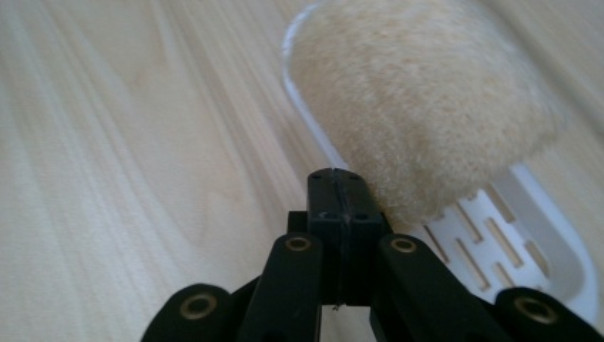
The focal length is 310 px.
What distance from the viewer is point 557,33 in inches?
6.59

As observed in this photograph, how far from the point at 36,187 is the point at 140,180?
42mm

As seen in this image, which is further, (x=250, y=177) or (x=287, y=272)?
(x=250, y=177)

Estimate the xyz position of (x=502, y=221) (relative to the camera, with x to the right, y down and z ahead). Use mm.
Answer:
(86, 22, 132)

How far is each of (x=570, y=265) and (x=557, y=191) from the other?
0.04m

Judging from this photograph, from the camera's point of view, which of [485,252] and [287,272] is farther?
[485,252]

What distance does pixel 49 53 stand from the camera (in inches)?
5.83

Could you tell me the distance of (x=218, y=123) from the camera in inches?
5.55

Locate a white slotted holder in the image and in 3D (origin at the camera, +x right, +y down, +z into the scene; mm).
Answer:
[513, 235], at (90, 28, 130)

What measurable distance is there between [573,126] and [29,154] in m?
0.25

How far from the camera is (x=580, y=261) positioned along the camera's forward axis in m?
0.12

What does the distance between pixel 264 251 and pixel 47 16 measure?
6.29 inches

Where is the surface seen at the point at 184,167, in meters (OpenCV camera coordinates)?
(-0.051, -0.001, 0.134)

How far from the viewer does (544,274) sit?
12.6cm

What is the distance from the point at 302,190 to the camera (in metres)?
0.13

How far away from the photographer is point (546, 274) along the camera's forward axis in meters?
0.13

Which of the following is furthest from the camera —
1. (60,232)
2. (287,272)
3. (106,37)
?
(106,37)

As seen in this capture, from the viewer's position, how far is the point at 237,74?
149mm
